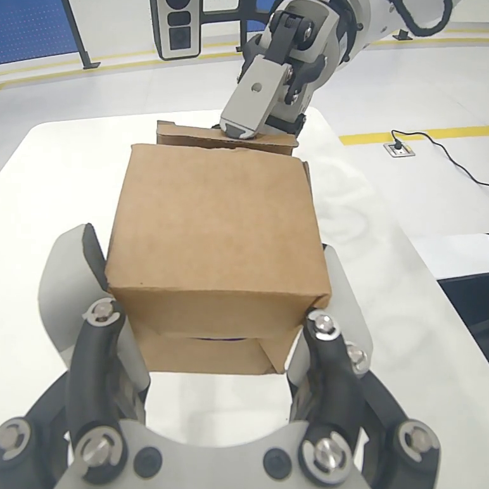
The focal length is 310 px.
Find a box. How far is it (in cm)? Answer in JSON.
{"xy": [218, 265], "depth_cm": 10.0}
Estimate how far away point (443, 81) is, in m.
2.079
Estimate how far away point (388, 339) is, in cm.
28.5
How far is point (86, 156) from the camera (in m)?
0.531
